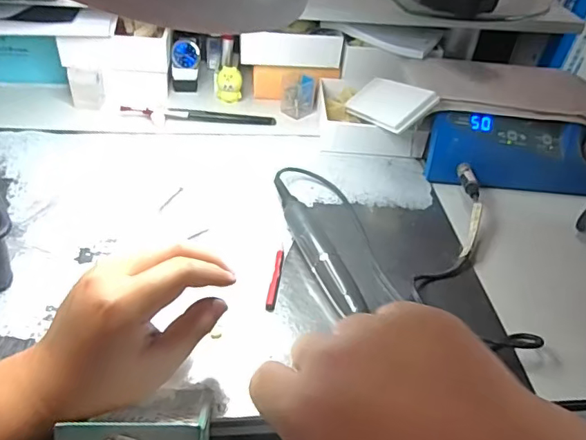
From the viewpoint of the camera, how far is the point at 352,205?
0.535 meters

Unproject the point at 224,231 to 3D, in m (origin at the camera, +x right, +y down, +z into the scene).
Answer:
(-0.067, 0.011, 0.490)

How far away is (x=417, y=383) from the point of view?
0.183 metres

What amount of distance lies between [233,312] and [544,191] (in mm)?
392

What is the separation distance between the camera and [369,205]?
541 millimetres

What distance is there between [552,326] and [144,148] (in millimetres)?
469

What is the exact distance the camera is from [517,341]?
1.323 feet

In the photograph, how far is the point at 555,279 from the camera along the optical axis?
49.0cm

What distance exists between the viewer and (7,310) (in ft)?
1.316

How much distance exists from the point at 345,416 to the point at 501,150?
470 millimetres

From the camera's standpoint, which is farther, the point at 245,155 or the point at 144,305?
the point at 245,155

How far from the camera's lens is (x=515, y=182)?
578 mm

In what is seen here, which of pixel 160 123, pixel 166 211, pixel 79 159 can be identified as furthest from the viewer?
pixel 160 123

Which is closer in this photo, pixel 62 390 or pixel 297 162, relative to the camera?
pixel 62 390

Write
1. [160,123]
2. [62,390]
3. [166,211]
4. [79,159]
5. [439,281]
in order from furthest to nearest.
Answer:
[160,123] > [79,159] > [166,211] > [439,281] > [62,390]

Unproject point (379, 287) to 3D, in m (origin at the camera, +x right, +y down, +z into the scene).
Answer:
(0.076, 0.060, 0.444)

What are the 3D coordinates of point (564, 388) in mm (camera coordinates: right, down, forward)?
(210, 131, 388)

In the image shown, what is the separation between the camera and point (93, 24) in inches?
24.23

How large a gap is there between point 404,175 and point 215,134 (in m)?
0.242

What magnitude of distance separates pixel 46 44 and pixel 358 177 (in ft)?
1.500

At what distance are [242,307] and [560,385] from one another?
258 millimetres

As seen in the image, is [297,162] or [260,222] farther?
[297,162]

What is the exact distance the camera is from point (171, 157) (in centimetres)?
58.0
